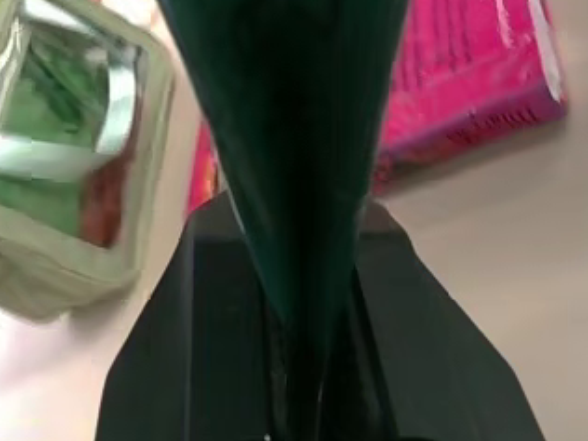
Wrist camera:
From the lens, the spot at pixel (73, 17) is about 0.54 m away.
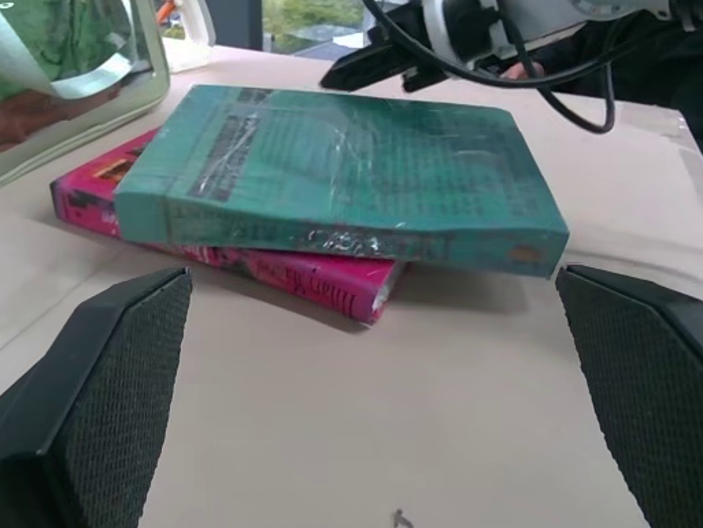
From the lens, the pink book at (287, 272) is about 0.29 m away.
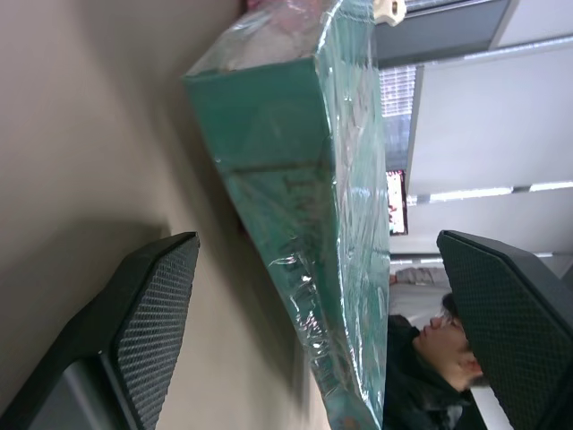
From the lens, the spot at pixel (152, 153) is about 0.09 m away.
